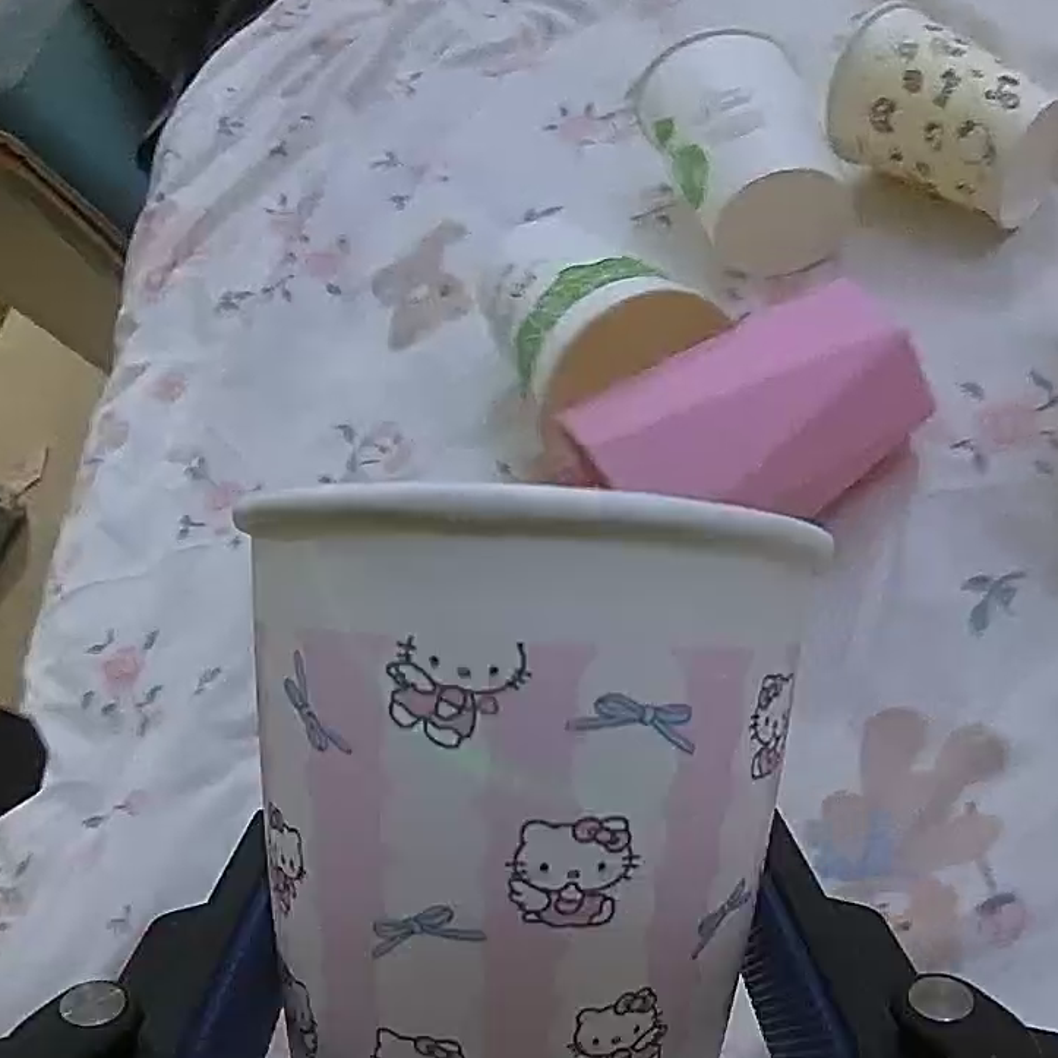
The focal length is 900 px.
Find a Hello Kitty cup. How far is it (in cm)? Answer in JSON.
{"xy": [523, 698], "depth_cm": 7.7}
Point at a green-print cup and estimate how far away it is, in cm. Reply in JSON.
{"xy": [580, 315], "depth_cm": 24.9}
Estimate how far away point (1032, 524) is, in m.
0.227
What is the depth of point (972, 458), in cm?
24.3
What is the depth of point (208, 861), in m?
0.306
